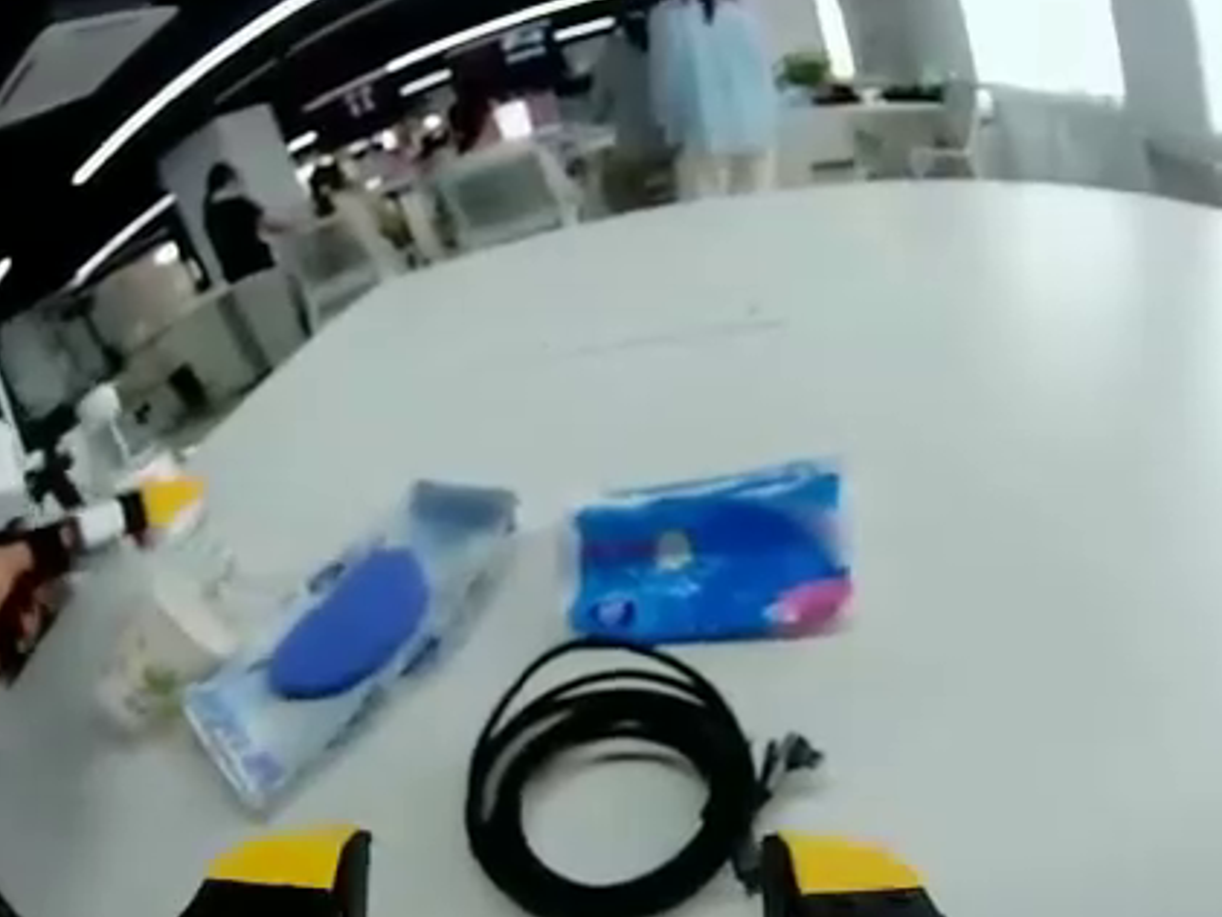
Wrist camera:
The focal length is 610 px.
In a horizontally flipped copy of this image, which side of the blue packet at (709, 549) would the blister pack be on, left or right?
right
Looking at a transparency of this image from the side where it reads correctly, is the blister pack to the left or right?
left
